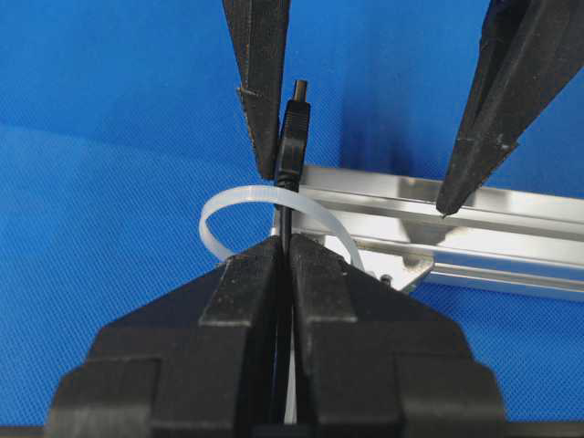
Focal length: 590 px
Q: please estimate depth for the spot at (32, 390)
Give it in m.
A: 0.203 m
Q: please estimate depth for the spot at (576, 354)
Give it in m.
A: 0.220 m
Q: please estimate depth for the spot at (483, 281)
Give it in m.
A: 0.220 m
